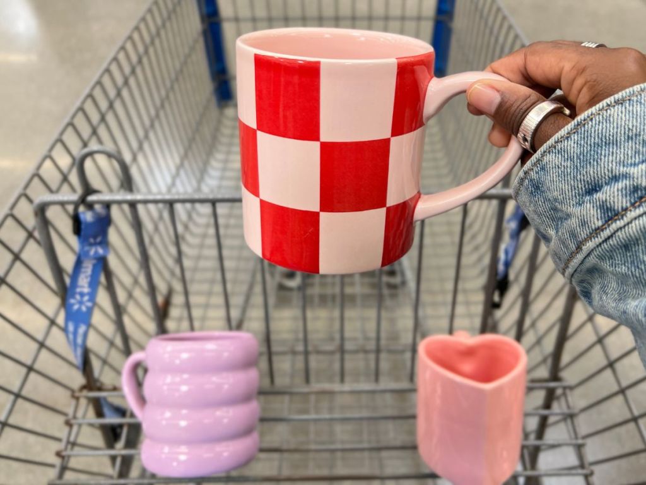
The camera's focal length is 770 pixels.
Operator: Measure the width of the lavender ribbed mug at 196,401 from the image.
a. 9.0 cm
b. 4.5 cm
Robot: a. 9.0 cm
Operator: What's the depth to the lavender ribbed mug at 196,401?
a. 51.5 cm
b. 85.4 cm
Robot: a. 51.5 cm
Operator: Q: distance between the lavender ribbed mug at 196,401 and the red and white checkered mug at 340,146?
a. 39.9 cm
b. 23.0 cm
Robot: b. 23.0 cm
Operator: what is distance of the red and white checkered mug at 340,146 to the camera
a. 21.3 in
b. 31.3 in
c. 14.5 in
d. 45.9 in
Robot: c. 14.5 in
